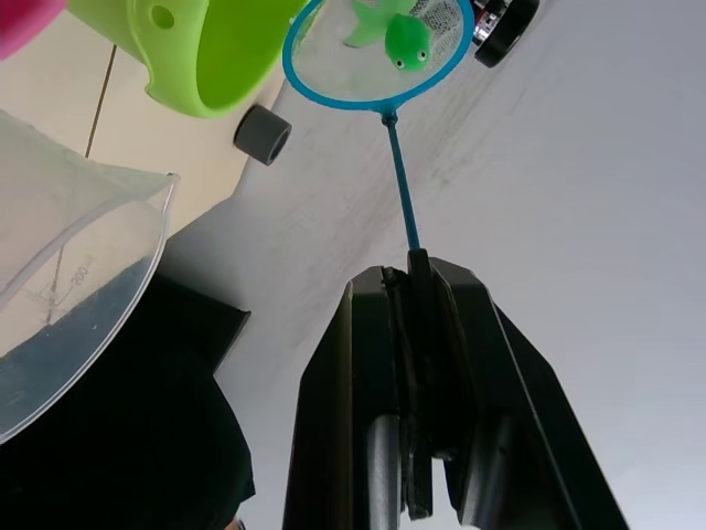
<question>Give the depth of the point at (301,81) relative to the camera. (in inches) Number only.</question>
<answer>7.0</answer>
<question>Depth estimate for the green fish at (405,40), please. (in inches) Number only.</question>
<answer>6.7</answer>
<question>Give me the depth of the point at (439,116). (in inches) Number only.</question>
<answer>23.2</answer>
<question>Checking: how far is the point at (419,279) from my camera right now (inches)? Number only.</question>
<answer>3.2</answer>
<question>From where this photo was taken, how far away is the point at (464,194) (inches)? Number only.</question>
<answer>24.6</answer>
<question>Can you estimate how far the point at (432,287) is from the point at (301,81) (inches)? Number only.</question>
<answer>5.2</answer>
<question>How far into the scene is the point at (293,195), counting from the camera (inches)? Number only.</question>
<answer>26.8</answer>
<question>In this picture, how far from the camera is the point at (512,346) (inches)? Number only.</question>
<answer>2.7</answer>
